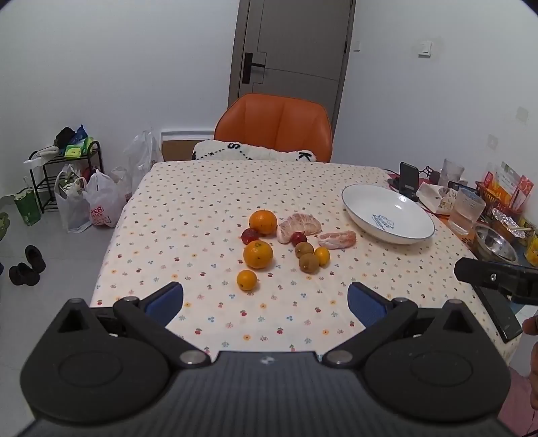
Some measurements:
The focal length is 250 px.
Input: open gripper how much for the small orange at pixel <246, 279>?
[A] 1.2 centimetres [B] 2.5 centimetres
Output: B
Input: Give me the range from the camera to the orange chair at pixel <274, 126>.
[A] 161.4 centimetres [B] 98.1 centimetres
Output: B
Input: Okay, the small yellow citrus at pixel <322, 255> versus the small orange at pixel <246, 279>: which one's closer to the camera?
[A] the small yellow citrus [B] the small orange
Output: B
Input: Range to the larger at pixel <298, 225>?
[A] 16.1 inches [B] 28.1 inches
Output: A
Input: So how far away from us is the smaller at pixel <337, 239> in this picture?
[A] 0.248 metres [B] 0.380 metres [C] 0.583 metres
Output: B
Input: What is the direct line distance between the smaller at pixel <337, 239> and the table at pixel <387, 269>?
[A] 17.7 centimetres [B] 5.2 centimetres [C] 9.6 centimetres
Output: C
